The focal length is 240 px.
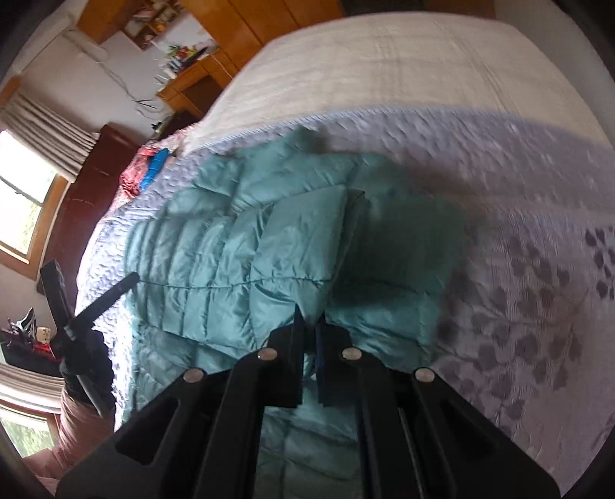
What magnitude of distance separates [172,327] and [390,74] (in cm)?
56.6

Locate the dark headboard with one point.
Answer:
(88,200)

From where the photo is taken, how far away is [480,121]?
23.3cm

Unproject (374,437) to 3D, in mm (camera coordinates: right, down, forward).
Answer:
(17, 47, 44)

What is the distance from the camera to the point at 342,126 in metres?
0.313

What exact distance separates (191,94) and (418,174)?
2.892m

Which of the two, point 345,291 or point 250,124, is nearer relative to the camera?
point 345,291

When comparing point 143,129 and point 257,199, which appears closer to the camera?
point 257,199

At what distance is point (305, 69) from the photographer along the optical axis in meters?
0.457

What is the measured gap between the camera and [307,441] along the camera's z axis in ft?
0.562

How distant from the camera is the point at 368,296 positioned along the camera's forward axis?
6.49 inches

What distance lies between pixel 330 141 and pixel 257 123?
21.3cm

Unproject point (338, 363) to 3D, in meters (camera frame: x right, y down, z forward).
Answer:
(0.012, 0.041, 0.078)

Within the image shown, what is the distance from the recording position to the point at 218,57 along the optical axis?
150.5 cm

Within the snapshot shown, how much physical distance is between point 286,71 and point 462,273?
61.9cm

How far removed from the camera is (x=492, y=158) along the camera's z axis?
0.688 ft

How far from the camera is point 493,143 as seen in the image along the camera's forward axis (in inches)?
8.48

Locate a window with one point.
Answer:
(23,200)

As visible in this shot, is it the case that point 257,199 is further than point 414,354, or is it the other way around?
point 257,199

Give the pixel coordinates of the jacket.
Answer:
[200,250]
